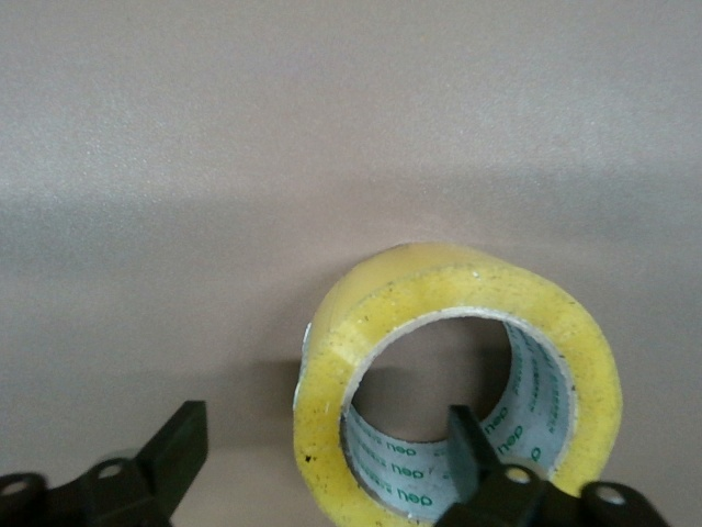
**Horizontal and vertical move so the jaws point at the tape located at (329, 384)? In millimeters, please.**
right by 3 mm / up by 32 mm

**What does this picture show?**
A roll of tape sits on a plain, slightly shiny surface, with one of the gripper's two dark fingers reaching into the roll's hole.

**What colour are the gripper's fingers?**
Black

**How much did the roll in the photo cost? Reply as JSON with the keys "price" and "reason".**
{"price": null, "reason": "The photo doesn't show what the roll cost, so I can't tell."}

